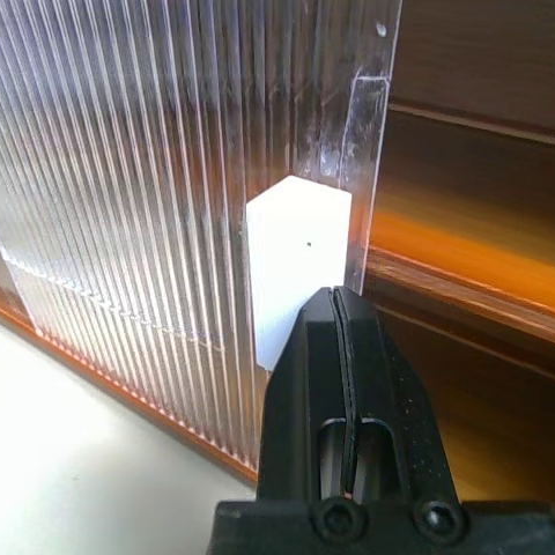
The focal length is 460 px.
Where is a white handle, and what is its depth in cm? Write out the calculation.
Position in the image: (294, 257)
Edge pixels: (250, 273), (343, 273)
Span in pixels = 343 - 250 = 93 px
True span: about 2.2 cm
Distance = focal length * true span / span in pixels = 460 * 2.2 / 93 = 10.9 cm
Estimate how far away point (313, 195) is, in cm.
10.5
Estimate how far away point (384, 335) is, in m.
0.088
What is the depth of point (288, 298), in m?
0.105
